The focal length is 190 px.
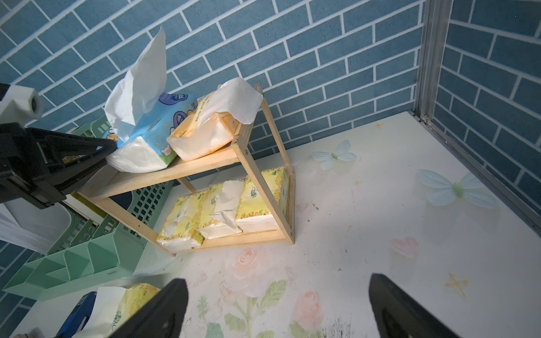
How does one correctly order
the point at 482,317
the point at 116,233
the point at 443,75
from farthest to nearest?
the point at 116,233 > the point at 443,75 > the point at 482,317

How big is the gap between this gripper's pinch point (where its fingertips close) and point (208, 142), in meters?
0.196

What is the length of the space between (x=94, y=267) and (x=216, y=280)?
346 mm

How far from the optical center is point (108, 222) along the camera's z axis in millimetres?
539

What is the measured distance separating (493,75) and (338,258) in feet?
1.289

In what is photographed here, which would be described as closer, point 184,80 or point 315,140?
point 184,80

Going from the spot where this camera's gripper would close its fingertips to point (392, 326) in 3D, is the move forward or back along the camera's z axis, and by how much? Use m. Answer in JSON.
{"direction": "back", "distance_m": 0.017}

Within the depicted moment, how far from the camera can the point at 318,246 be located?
35.5 cm

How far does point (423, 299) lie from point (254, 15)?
55.0 centimetres

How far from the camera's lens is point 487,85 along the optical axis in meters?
0.339

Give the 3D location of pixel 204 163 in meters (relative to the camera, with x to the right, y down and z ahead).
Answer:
(-0.092, -0.015, 0.256)

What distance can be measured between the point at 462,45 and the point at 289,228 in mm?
469

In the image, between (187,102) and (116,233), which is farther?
(116,233)

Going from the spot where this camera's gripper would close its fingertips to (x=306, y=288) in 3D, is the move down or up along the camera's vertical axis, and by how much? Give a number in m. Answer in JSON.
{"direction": "down", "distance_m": 0.123}

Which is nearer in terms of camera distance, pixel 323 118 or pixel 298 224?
pixel 298 224

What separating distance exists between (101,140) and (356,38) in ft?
1.686

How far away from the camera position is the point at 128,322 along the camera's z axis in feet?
0.216

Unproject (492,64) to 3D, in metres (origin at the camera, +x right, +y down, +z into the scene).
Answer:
(0.368, -0.175, 0.319)

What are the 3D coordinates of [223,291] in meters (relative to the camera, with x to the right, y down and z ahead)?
(-0.094, 0.206, 0.361)

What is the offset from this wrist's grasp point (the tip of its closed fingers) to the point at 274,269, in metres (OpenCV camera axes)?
(0.002, 0.113, 0.260)

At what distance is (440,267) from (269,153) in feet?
1.584

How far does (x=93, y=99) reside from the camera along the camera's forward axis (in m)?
0.522

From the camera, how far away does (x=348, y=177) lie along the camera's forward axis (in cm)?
43.9

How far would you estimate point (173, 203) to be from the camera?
0.625 m

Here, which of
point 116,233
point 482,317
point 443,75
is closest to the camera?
point 482,317

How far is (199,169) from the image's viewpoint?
260 millimetres

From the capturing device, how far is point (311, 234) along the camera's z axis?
0.376 meters
